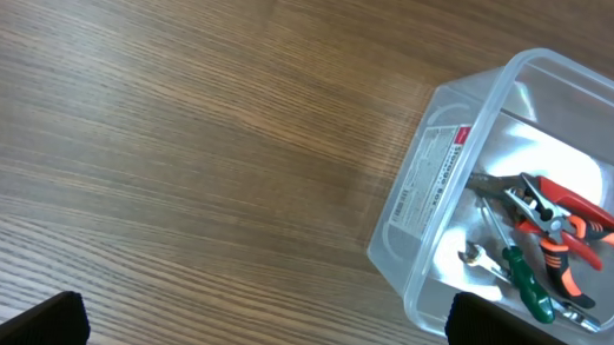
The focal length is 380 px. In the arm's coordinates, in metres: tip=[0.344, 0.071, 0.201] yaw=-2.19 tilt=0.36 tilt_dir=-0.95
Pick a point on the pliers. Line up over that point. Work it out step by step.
Pliers: at (565, 227)
Where the gripper would land: (237, 185)
Gap right in the picture ≈ 0.288 m
Gap up in the picture ≈ -0.039 m
Picture right, in the arm's axes = (cos(yaw), sin(yaw)) = (cos(-2.19), sin(-2.19)) = (-0.580, -0.814)
Picture up, in the arm's axes = (-sin(yaw), cos(yaw)) = (0.814, -0.580)
Move = gap right × picture right + gap up × picture up = 0.288 × (-0.580, -0.814) + (-0.039) × (0.814, -0.580) = (-0.199, -0.212) m
New position = tip + move = (0.344, 0.071) + (-0.199, -0.212) = (0.145, -0.141) m
Distance to move = √((-0.199)² + (-0.212)²) = 0.291 m
Lined up already (within 0.02 m)? 0.291 ≥ 0.02, so no
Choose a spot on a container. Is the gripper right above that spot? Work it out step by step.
Container: at (426, 186)
Where the gripper would land: (237, 185)
Gap right in the picture ≈ 0.128 m
Gap up in the picture ≈ 0.006 m
Picture right, in the arm's axes = (cos(yaw), sin(yaw)) = (cos(-2.19), sin(-2.19)) = (-0.580, -0.814)
Picture up, in the arm's axes = (-sin(yaw), cos(yaw)) = (0.814, -0.580)
Move = gap right × picture right + gap up × picture up = 0.128 × (-0.580, -0.814) + 0.006 × (0.814, -0.580) = (-0.069, -0.108) m
New position = tip + move = (0.344, 0.071) + (-0.069, -0.108) = (0.275, -0.037) m
Distance to move = √((-0.069)² + (-0.108)²) = 0.128 m
Lined up (within 0.02 m)? 0.128 ≥ 0.02, so no
